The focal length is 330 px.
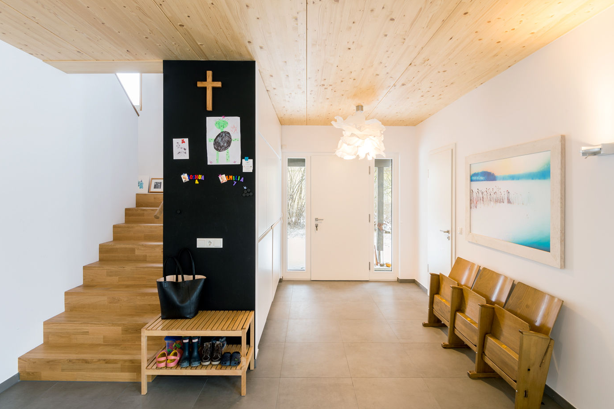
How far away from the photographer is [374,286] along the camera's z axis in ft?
16.6

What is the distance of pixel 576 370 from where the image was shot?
2.05 metres

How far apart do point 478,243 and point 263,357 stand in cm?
233

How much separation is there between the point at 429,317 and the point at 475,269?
748mm

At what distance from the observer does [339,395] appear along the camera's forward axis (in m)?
2.32

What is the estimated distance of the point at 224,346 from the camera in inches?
99.8

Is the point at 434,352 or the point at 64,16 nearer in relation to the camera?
the point at 64,16

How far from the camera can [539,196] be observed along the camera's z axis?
237cm

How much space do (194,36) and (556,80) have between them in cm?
249

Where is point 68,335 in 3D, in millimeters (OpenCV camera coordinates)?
(-1908, 1053, 2683)

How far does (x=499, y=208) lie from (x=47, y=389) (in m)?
3.81

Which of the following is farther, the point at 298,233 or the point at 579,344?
the point at 298,233

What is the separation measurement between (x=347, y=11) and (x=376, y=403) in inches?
99.3

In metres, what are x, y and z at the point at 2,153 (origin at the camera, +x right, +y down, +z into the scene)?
(-2.16, -0.36, 2.42)

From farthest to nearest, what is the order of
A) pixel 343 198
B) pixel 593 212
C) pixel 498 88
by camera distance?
1. pixel 343 198
2. pixel 498 88
3. pixel 593 212

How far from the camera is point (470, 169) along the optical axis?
3.39 meters

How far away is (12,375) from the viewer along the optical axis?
2446 millimetres

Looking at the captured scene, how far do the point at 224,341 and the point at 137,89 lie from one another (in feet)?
12.4

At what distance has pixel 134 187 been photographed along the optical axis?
14.4 ft

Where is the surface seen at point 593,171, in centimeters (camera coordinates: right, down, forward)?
(175, -20, 196)

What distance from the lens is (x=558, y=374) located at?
2199 mm

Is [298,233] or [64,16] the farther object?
[298,233]

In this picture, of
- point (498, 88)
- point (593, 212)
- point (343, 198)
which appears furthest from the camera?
point (343, 198)
